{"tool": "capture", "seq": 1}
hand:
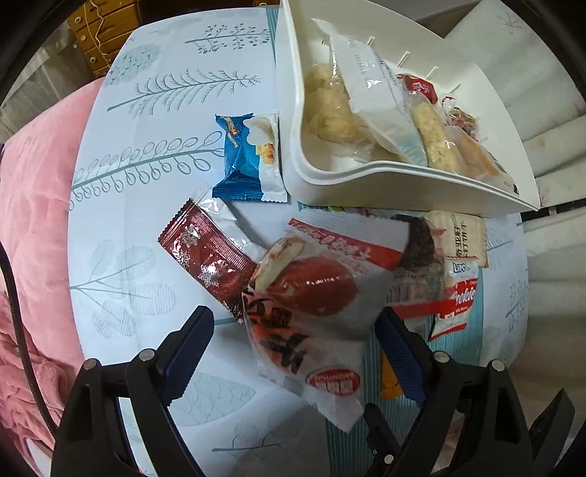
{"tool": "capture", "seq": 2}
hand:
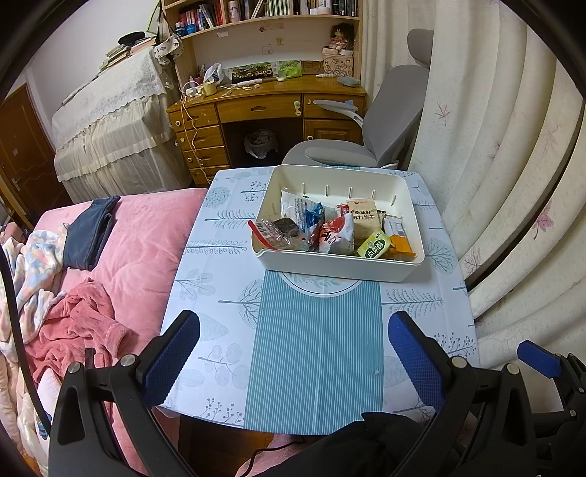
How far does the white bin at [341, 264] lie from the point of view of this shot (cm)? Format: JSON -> {"value_cm": 38.6}
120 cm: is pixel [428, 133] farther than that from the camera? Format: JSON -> {"value": false}
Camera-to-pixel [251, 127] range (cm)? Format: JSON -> {"value_cm": 159.7}
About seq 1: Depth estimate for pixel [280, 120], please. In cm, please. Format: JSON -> {"value_cm": 15.3}
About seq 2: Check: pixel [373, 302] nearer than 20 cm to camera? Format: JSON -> {"value": false}
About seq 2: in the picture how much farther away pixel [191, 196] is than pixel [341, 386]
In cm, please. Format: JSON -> {"value_cm": 48.5}
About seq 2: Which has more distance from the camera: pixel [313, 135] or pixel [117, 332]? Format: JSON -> {"value": "pixel [313, 135]"}
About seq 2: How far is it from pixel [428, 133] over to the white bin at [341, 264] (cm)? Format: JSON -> {"value_cm": 48.9}
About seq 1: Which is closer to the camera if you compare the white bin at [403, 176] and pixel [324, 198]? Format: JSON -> {"value": "white bin at [403, 176]"}
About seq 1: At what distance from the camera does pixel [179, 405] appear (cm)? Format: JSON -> {"value_cm": 13.0}
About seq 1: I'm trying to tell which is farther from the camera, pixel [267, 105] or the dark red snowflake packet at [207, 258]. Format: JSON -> {"value": "pixel [267, 105]"}
